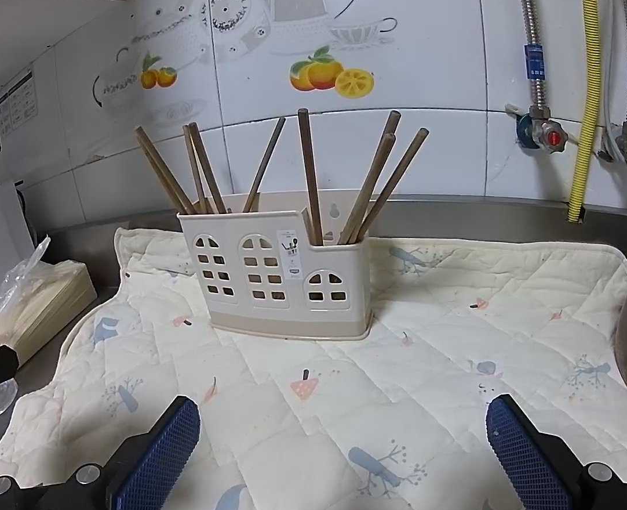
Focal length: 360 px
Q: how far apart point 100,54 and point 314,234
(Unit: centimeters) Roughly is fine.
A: 47cm.
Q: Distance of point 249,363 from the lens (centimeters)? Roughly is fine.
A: 35cm.
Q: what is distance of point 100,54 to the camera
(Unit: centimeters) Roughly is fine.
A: 43cm.
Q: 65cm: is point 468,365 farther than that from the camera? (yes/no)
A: No.
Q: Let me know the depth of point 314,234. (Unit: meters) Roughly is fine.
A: 0.32m.
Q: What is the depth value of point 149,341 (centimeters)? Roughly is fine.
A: 40cm.
